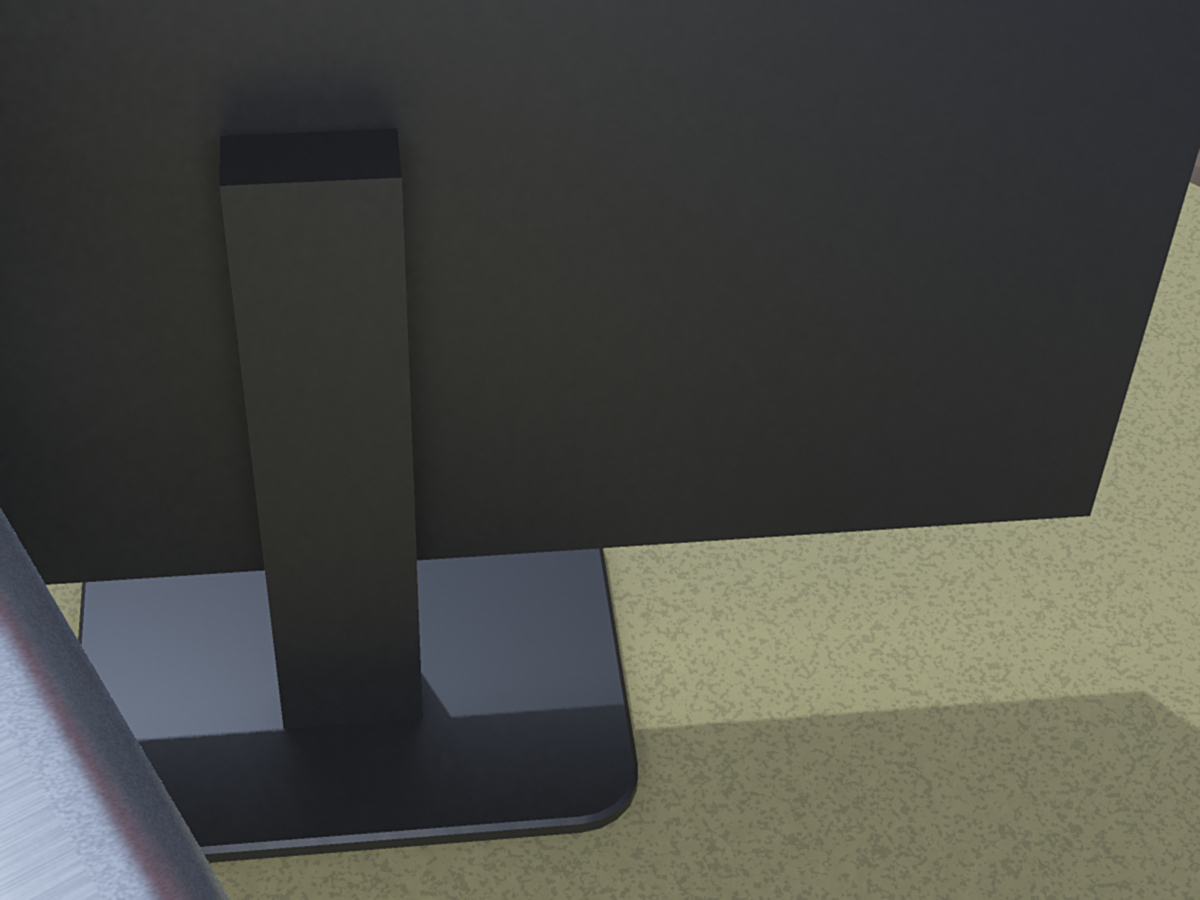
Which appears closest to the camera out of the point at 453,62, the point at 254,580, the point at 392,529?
the point at 453,62

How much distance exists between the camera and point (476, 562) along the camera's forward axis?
2.923 ft

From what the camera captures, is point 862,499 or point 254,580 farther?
point 254,580

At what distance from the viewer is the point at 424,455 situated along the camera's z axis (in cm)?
76.5

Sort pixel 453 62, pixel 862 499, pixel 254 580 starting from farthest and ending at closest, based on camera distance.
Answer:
pixel 254 580
pixel 862 499
pixel 453 62

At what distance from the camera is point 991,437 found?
2.606ft

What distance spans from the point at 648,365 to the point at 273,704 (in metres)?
0.22

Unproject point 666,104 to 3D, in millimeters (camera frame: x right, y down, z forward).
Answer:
(21, -110, 665)

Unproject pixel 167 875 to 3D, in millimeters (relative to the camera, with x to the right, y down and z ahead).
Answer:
(-79, 78, 384)

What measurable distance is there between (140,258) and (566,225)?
0.459 ft

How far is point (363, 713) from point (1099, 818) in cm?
29.2

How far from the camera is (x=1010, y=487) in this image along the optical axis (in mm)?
816

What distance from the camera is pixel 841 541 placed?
920mm

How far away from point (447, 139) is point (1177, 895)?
15.84 inches

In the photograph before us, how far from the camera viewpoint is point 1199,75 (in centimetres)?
68.3

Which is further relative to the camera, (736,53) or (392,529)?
(392,529)

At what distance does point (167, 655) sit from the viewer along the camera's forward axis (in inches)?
33.45

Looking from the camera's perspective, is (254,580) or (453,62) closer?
(453,62)

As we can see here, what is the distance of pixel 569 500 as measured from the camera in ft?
2.60

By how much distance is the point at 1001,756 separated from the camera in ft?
2.76

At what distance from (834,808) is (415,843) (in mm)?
164

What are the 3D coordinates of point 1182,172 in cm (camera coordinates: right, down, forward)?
(19.8, -9.4, 71.1)

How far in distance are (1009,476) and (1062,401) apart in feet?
0.14
